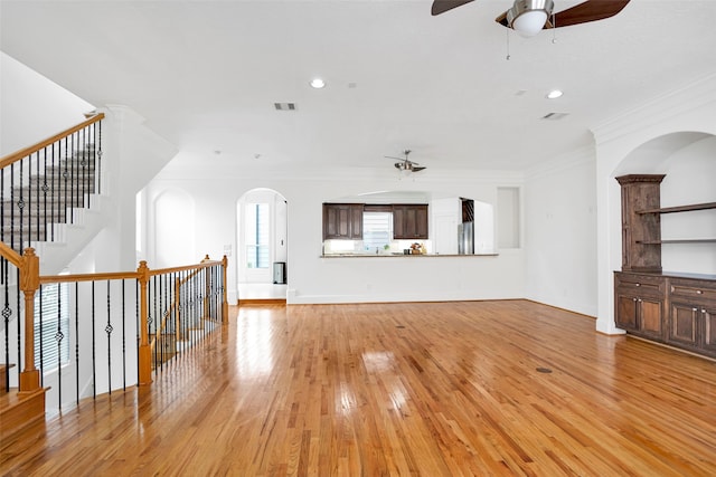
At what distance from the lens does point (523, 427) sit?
2.50 m

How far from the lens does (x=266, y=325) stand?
5797 mm

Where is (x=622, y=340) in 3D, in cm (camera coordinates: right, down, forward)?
(352, 135, 471)

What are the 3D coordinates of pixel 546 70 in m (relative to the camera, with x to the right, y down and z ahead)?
(1.83, -1.63, 3.44)

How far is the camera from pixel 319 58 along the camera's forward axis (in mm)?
3172

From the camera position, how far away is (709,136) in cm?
437

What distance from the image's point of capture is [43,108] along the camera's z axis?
538 centimetres

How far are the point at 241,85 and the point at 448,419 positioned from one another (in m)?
3.66

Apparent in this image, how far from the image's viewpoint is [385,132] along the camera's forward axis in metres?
5.29

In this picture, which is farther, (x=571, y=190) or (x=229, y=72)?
(x=571, y=190)

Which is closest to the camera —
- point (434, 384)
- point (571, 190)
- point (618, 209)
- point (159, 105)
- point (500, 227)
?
point (434, 384)

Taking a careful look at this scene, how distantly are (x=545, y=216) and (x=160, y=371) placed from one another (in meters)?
7.37

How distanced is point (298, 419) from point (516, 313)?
17.0 ft

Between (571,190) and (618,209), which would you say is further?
(571,190)

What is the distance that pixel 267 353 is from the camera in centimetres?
429

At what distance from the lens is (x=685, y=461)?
210 centimetres

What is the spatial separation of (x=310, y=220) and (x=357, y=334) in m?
3.39

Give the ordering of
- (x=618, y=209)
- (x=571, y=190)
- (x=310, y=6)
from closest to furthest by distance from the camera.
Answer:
(x=310, y=6), (x=618, y=209), (x=571, y=190)

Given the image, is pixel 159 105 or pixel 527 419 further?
pixel 159 105

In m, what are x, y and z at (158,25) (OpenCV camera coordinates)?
(-1.52, -1.62, 2.69)

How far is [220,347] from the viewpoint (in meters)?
4.54

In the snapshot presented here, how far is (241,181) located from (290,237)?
1628mm

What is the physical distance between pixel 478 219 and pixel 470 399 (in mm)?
6845
